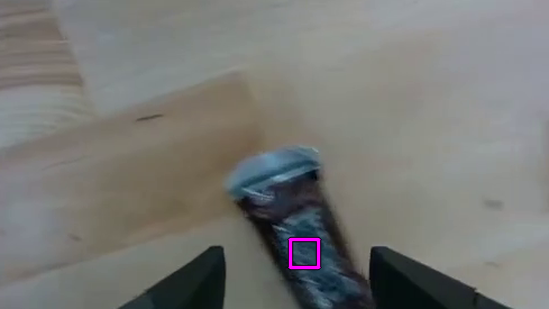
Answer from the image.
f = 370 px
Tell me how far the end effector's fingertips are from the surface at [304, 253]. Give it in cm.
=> 0.5 centimetres
